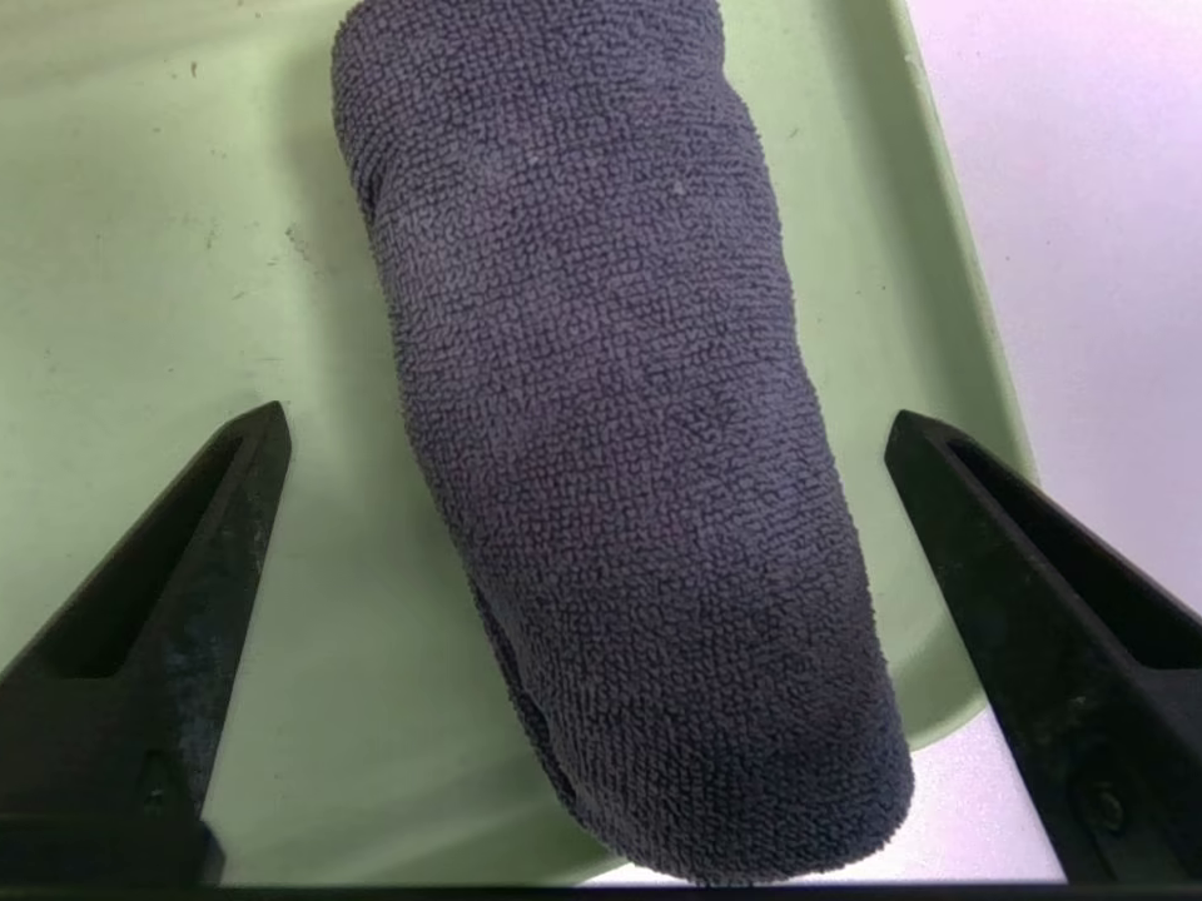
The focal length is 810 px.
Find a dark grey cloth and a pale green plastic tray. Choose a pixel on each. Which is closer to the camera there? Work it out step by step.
Dark grey cloth: pixel (550, 142), depth ≈ 9.4 cm
Pale green plastic tray: pixel (49, 270), depth ≈ 12.9 cm
Depths: 9.4 < 12.9
Answer: dark grey cloth
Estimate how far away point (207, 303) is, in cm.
13.2
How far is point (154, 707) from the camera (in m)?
0.08
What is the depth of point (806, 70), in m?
0.14
